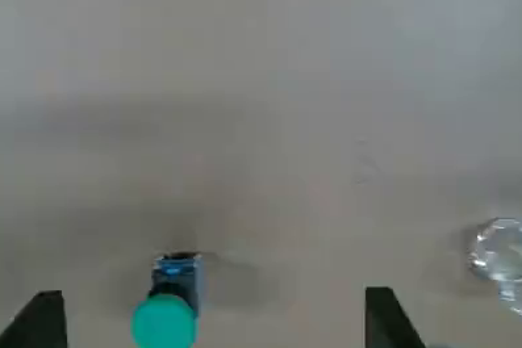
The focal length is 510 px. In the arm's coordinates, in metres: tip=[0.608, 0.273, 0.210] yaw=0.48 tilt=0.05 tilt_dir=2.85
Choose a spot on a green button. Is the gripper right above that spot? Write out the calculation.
Green button: pixel (165, 322)
Where the gripper would land: (247, 168)
Offset right in the picture ≈ -0.046 m
Offset up in the picture ≈ -0.078 m
Picture right, in the arm's axes = (cos(yaw), sin(yaw)) = (cos(0.48), sin(0.48)) = (0.887, 0.462)
Picture up, in the arm's axes = (-sin(yaw), cos(yaw)) = (-0.462, 0.887)
Move = offset right × picture right + offset up × picture up = -0.046 × (0.887, 0.462) + (-0.078) × (-0.462, 0.887) = (-0.005, -0.090) m
Goal = tip + move = (0.608, 0.273) + (-0.005, -0.090) = (0.603, 0.183) m
Length of the move = √((-0.005)² + (-0.090)²) = 0.090 m
Lined up (within 0.02 m)? 0.090 ≥ 0.02, so no
